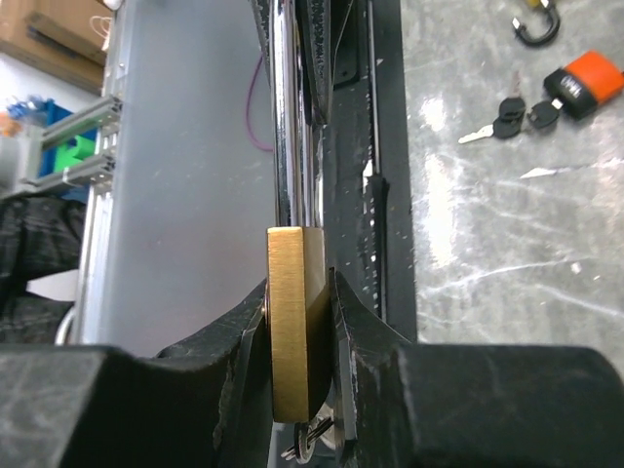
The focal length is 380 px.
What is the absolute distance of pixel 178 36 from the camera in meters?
0.666

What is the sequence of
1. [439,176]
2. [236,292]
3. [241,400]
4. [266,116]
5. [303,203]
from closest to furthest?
[241,400] < [303,203] < [439,176] < [236,292] < [266,116]

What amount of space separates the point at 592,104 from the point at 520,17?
0.411ft

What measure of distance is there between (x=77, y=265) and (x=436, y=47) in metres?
0.824

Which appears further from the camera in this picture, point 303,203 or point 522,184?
point 522,184

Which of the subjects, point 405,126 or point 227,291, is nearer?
point 405,126

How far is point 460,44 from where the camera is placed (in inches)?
15.59

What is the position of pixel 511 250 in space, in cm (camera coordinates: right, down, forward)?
(16.9, 1.6, 33.5)

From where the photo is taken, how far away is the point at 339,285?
12.6cm

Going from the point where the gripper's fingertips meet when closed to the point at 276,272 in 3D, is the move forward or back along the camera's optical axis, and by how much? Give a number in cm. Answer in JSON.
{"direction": "back", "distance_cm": 5.2}

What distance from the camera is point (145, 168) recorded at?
2.104 feet

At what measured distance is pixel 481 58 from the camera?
38.2 cm

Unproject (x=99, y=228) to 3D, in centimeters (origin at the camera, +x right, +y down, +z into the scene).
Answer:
(-39.6, -0.6, 68.8)

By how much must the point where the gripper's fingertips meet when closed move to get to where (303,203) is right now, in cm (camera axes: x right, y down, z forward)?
(0.1, -2.6, -4.7)

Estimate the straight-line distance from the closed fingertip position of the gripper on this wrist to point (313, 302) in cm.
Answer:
5.0

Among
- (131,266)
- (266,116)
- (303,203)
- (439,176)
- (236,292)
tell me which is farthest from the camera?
(131,266)

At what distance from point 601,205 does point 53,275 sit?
103.5cm

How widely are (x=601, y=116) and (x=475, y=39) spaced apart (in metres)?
0.144

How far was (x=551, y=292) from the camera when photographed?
31.3 centimetres

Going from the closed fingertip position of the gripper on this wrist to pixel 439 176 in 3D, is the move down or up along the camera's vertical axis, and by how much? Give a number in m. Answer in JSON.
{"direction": "up", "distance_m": 0.073}

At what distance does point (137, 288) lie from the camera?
0.593 metres

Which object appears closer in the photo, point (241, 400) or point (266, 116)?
point (241, 400)

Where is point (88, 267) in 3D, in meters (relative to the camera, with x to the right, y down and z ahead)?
(-0.414, 0.064, 0.682)

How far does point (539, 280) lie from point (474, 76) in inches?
8.20

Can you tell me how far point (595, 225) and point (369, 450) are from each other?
32.9cm

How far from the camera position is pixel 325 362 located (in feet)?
0.340

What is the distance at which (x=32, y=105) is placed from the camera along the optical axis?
5.494ft
